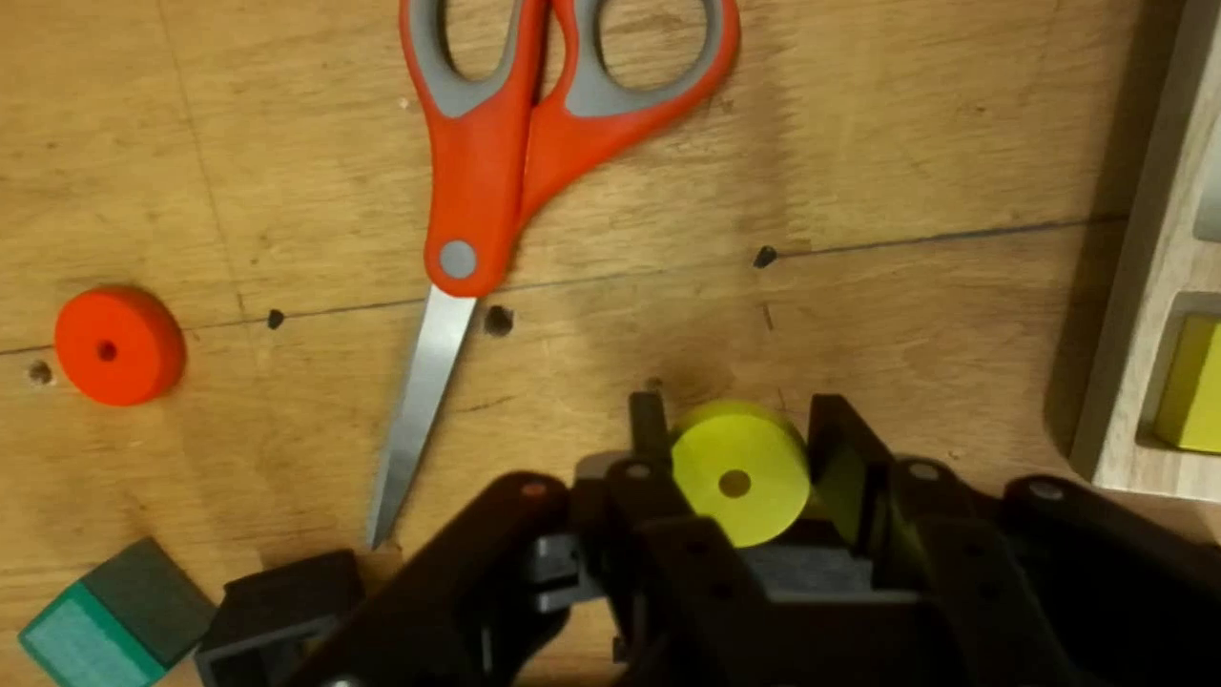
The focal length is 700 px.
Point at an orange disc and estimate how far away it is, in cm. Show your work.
Location: (120, 349)
Edge pixels: (60, 365), (177, 326)
Apparent size = √((177 − 60)² + (365 − 326)²) = 123 px
True size ≈ 3.8 cm
Distance from the camera = focal length × true size / apparent size = 700 × 3.8 / 123 = 21.6 cm
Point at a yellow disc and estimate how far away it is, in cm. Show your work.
Location: (739, 451)
Edge pixels: (704, 406), (783, 531)
Apparent size = √((783 − 704)² + (531 − 406)²) = 148 px
True size ≈ 3.5 cm
Distance from the camera = focal length × true size / apparent size = 700 × 3.5 / 148 = 16.6 cm
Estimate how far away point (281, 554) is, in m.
0.238
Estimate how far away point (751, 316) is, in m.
0.192
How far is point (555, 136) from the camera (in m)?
0.172
